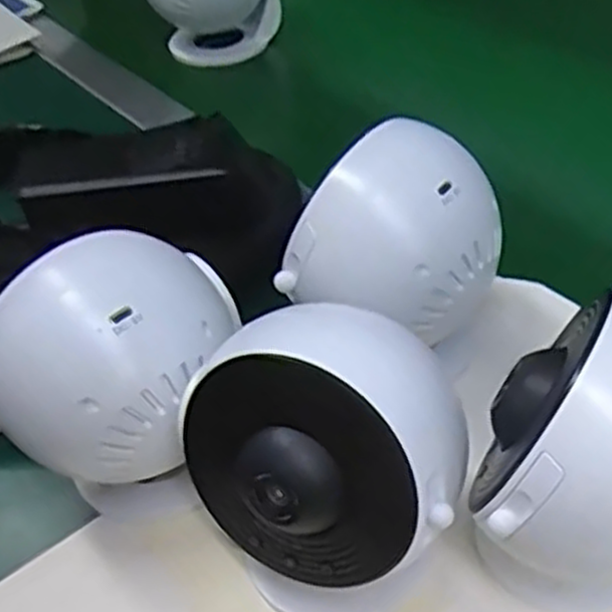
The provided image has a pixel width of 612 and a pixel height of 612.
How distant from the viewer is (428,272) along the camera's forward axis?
357mm

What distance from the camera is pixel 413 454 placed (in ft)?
0.872

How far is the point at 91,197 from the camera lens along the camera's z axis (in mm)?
511

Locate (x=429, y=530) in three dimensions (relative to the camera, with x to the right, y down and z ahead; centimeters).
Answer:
(4.5, 8.1, 27.8)

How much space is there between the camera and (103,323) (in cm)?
31.7

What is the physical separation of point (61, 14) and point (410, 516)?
965 mm

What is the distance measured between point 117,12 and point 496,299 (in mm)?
822

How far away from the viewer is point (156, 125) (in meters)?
0.637

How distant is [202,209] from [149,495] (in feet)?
0.661

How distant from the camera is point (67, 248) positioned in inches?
13.45

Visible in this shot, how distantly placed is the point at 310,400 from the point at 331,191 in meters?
0.119

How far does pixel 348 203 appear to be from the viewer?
36.1cm

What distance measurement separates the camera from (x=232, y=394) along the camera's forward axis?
11.36 inches

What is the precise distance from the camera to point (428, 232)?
1.164 feet

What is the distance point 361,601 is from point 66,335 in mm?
160

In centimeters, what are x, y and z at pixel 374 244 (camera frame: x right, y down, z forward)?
(3.1, -2.4, 35.9)

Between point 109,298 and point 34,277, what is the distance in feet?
0.120

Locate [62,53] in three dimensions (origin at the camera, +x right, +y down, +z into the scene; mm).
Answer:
(-288, -292, 1082)
